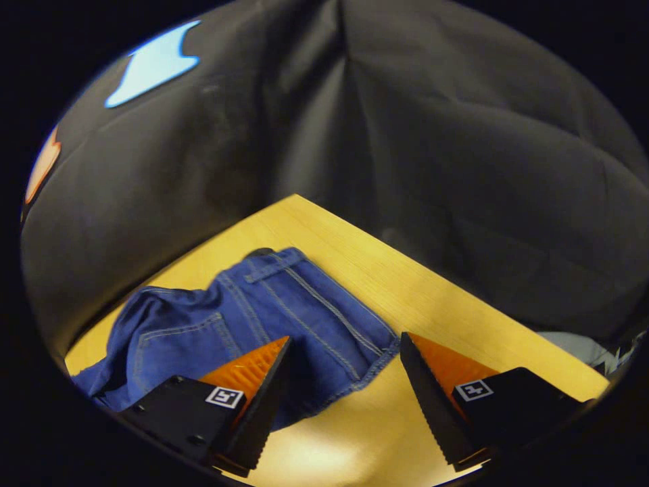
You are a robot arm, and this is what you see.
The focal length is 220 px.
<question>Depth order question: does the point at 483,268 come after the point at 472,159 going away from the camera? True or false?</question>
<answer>true</answer>
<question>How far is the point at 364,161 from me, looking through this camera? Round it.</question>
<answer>0.52 metres</answer>
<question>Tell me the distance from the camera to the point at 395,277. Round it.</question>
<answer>0.30 metres</answer>
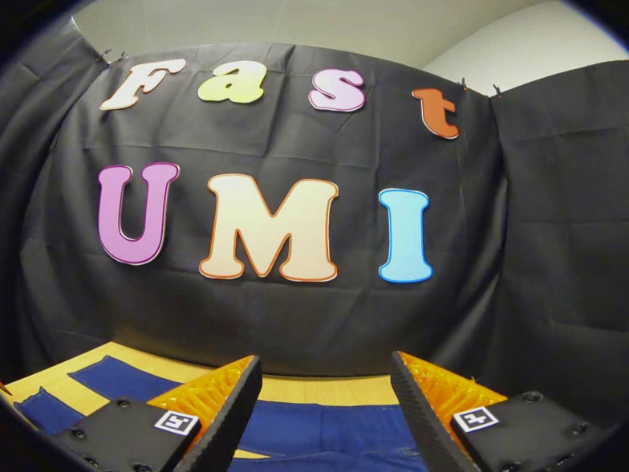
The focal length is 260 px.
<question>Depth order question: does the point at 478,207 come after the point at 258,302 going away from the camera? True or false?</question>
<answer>true</answer>
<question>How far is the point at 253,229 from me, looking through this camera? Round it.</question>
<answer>0.54 metres</answer>
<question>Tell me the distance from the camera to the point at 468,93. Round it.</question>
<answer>0.70 metres</answer>
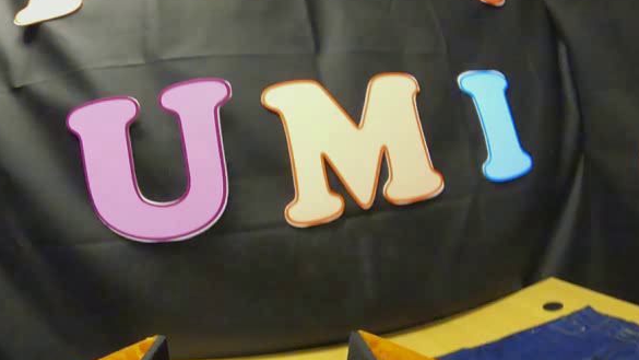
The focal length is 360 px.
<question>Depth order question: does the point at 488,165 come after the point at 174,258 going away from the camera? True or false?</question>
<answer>true</answer>
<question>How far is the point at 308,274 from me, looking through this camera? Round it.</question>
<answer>0.63 metres</answer>
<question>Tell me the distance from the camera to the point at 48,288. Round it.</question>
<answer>0.52 metres</answer>
